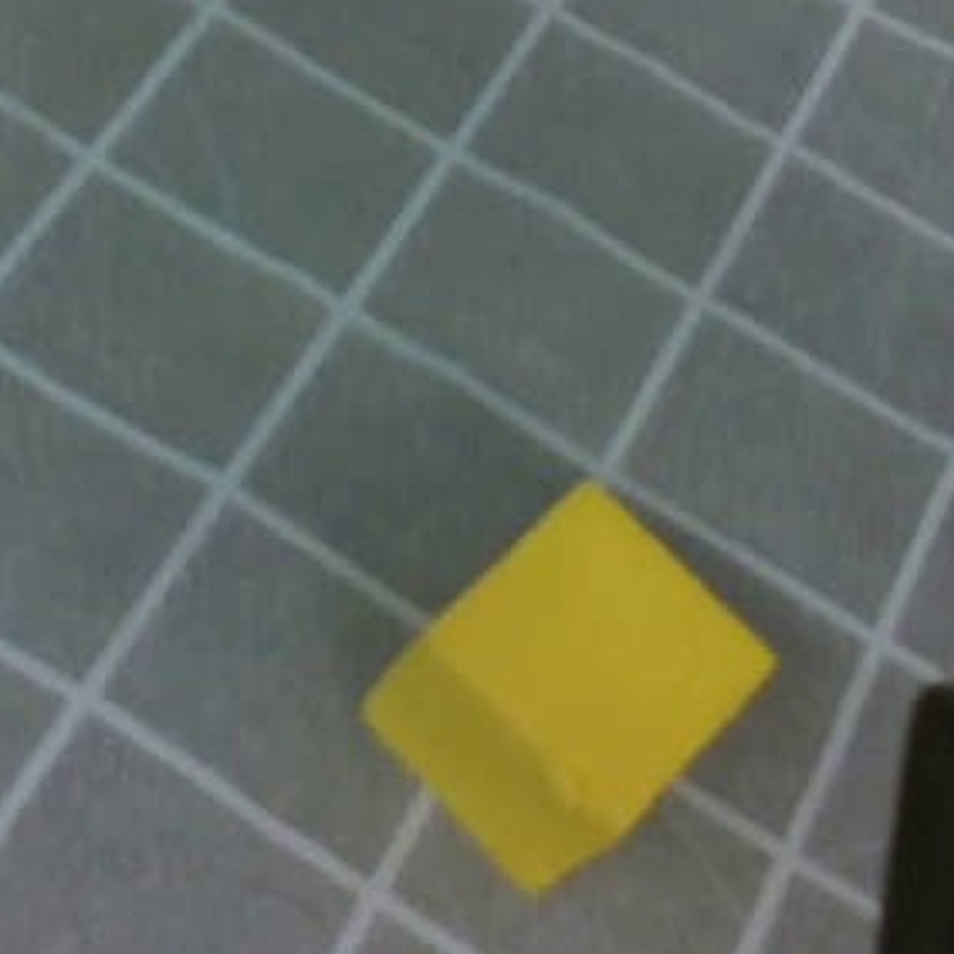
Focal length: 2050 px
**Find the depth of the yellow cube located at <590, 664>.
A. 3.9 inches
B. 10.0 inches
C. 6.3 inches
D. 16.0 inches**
B.

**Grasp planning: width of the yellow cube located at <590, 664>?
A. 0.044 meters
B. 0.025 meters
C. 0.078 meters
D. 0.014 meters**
A.

